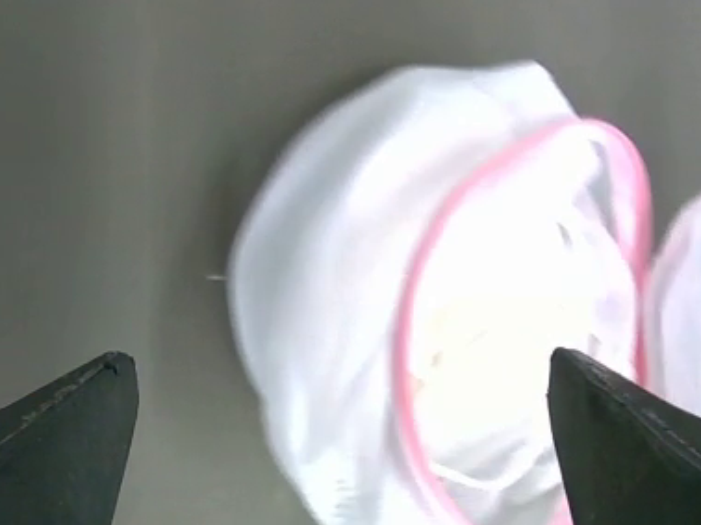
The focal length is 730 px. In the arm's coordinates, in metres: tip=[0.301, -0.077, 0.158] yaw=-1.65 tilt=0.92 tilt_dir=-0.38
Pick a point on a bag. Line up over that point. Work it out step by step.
Bag: at (449, 229)
Going straight down, the gripper lands at: (207, 322)
Gap right in the picture ≈ 0.069 m
Gap up in the picture ≈ 0.035 m
Picture right, in the arm's axes = (cos(yaw), sin(yaw)) = (cos(-1.65), sin(-1.65)) = (-0.079, -0.997)
Picture up, in the arm's axes = (-sin(yaw), cos(yaw)) = (0.997, -0.079)
Move = gap right × picture right + gap up × picture up = 0.069 × (-0.079, -0.997) + 0.035 × (0.997, -0.079) = (0.029, -0.072) m
Goal = tip + move = (0.301, -0.077) + (0.029, -0.072) = (0.330, -0.149) m
Distance to move = √(0.029² + (-0.072)²) = 0.078 m
Already lined up (within 0.02 m)? 0.078 ≥ 0.02, so no
